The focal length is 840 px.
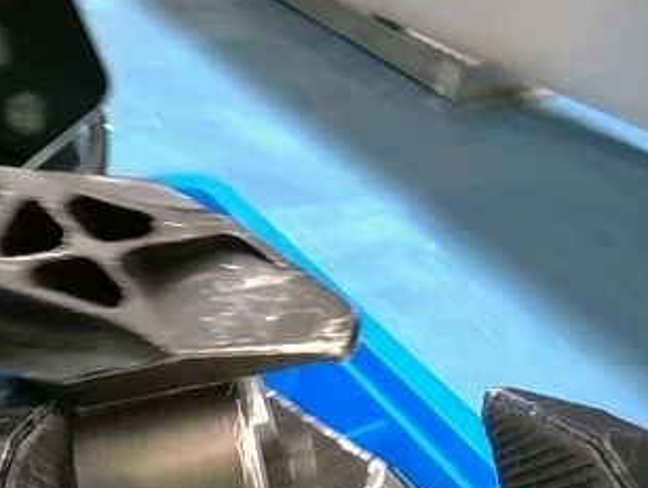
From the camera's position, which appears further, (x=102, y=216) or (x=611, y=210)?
(x=611, y=210)

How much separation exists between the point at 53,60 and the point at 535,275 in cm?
37.4

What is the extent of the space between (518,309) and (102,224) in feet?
1.221

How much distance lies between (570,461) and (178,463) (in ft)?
0.139

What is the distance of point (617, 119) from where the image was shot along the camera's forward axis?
0.651 meters

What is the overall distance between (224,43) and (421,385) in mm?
522

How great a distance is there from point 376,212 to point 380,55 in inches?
10.98

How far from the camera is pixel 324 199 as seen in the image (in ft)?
1.699

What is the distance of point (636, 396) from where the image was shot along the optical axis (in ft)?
1.320

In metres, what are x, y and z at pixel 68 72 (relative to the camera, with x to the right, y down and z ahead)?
(-0.048, -0.032, 0.155)

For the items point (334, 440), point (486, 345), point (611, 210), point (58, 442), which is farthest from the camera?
point (611, 210)

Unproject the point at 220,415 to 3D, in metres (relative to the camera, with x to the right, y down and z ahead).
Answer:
(-0.012, 0.020, 0.096)

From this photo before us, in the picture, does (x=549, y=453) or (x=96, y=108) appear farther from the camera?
(x=96, y=108)

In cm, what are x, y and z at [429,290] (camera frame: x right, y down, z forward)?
(5.4, 2.5, 44.9)

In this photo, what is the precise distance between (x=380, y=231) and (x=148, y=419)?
1.328ft

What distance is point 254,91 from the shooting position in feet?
2.152

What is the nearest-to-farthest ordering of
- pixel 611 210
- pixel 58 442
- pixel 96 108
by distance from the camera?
pixel 58 442 → pixel 96 108 → pixel 611 210

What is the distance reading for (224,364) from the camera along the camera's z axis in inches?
3.48

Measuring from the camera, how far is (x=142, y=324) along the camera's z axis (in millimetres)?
89

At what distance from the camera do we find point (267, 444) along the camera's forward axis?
0.115 meters

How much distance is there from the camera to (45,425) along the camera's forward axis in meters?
0.085

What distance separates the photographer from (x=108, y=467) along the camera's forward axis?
9.5 centimetres

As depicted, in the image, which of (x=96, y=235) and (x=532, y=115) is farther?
(x=532, y=115)
